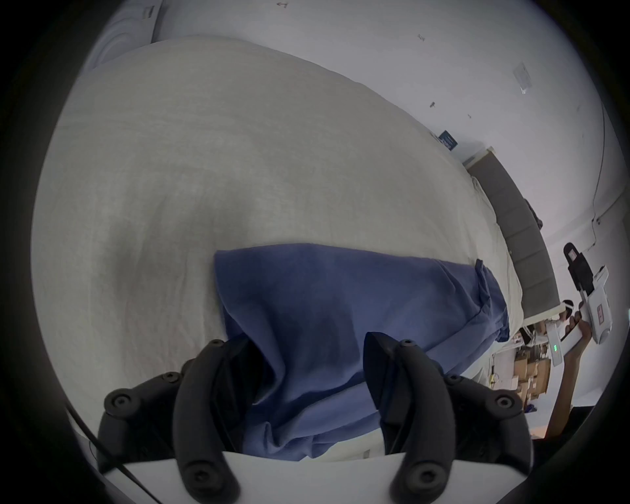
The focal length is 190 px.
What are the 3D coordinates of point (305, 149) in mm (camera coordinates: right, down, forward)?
(-12, -120, 195)

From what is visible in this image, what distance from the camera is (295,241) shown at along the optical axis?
0.145m

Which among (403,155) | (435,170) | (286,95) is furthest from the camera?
(435,170)

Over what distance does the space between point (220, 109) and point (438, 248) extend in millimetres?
373

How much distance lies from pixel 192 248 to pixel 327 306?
0.108m

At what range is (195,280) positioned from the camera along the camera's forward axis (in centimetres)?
10.1

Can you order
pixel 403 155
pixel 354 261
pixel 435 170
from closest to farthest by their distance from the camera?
pixel 354 261
pixel 403 155
pixel 435 170

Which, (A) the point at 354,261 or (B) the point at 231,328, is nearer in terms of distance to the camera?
(B) the point at 231,328

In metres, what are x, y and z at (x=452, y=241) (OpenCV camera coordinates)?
(0.278, -0.023, 0.312)

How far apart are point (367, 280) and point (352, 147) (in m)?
0.203

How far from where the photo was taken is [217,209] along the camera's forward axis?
0.404ft

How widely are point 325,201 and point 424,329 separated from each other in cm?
18.6

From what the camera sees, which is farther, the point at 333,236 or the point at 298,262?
the point at 333,236

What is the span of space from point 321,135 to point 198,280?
0.230 meters

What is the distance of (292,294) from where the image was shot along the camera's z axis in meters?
0.133

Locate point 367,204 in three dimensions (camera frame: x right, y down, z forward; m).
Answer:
(0.060, -0.057, 0.208)

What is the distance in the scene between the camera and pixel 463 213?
1.462ft

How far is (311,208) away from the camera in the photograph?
16.6 cm

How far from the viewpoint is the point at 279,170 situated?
0.537 feet

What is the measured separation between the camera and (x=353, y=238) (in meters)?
0.177

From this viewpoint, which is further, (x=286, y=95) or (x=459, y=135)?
(x=459, y=135)

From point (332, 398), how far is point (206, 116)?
0.977ft

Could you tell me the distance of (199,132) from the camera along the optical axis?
0.449ft
